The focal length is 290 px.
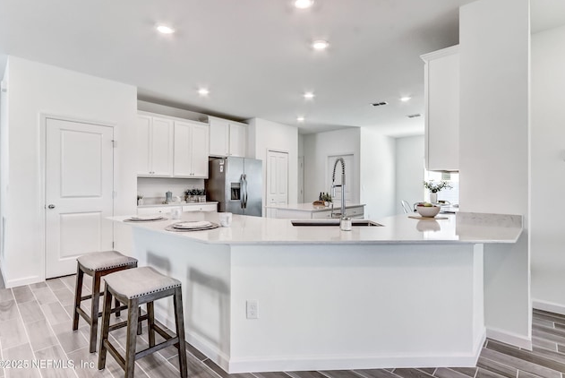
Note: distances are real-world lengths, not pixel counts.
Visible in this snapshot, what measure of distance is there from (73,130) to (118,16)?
187cm

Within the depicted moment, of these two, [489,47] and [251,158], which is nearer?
[489,47]

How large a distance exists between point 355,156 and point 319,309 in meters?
5.82

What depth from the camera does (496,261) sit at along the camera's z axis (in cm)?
214

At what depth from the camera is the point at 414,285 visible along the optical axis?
5.98 feet

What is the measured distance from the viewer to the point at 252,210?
228 inches

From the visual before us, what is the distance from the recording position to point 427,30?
269cm

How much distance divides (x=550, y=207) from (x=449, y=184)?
471 cm

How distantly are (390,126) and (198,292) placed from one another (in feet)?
20.7

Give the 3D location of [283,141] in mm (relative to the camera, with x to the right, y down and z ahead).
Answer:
(20, -1103, 6867)

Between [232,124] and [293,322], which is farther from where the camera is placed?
[232,124]

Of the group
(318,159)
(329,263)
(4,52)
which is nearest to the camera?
(329,263)

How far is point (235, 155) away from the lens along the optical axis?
602 centimetres

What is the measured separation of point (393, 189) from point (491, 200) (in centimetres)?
656

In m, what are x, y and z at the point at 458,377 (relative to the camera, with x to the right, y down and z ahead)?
(1.04, 1.11, 1.72)

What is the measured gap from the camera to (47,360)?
6.25ft

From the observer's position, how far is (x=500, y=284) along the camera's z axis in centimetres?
213

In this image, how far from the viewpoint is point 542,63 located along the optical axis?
2.73m

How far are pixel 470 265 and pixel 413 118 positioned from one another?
5.02 metres

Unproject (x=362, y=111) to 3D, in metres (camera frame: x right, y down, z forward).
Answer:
(1.53, -1.49, 5.63)

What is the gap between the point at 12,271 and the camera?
3252 millimetres

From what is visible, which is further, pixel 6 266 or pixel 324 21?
pixel 6 266

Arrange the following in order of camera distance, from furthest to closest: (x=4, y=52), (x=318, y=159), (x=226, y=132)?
(x=318, y=159) → (x=226, y=132) → (x=4, y=52)
